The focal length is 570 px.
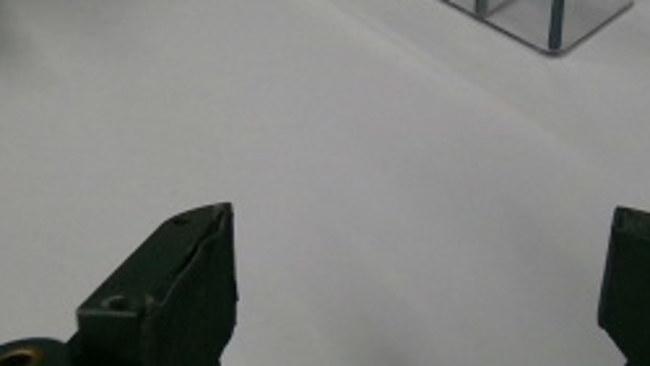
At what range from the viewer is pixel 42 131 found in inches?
10.63

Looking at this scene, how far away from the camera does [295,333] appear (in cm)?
17.7

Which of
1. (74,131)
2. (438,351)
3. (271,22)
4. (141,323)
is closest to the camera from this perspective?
(141,323)

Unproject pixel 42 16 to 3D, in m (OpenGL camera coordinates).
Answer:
(-0.163, 0.096, -0.340)

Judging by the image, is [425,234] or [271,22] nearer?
[425,234]

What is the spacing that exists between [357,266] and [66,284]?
10.7 centimetres

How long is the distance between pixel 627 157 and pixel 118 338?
0.186 metres

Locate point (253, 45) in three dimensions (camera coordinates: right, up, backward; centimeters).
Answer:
(-3.4, 6.7, -28.2)

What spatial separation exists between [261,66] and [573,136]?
0.143 meters

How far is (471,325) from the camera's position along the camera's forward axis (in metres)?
0.167

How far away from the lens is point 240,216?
0.698 feet

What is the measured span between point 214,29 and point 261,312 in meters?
0.168

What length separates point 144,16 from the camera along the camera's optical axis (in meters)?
0.318

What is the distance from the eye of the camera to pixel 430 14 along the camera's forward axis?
0.270 m

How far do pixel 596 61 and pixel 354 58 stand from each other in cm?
10.4

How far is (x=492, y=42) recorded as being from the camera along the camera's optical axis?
0.248m

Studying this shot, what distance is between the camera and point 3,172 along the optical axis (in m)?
0.256

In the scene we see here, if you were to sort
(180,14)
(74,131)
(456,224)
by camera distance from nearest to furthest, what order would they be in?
(456,224) → (74,131) → (180,14)

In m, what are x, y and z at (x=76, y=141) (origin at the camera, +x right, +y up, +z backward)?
(-0.110, 0.018, -0.260)

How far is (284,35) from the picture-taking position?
0.925 ft

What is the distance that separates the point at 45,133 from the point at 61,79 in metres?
0.040

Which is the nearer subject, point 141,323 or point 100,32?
point 141,323

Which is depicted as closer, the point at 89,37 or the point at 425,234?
the point at 425,234
